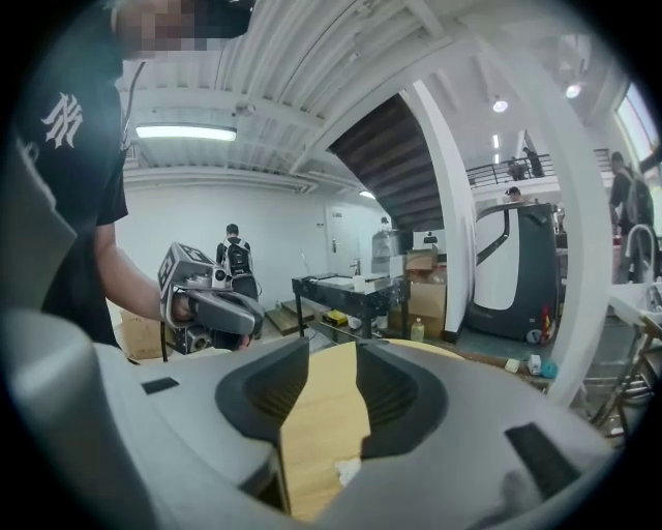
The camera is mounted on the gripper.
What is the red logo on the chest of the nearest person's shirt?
The logo is white, not red; it looks like stylised lettering.
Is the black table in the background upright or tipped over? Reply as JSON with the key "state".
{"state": "upright"}
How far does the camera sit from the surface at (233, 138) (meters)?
Roughly 1.32 metres.
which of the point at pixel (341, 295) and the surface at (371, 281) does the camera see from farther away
The surface at (371, 281).
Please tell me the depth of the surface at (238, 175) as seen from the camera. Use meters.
Roughly 2.13 metres.
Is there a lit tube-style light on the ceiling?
Yes, there is.
